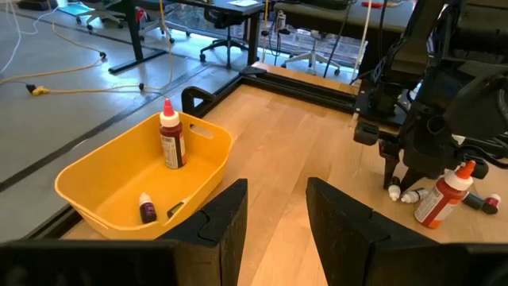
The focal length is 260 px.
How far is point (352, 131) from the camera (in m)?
0.568
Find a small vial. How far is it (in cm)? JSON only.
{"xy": [411, 195], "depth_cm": 41.1}
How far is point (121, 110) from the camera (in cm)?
210.9
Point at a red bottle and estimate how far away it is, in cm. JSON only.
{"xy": [171, 128], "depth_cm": 39.0}
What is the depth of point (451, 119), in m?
0.279
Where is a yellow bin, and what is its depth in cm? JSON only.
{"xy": [122, 171], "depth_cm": 37.9}
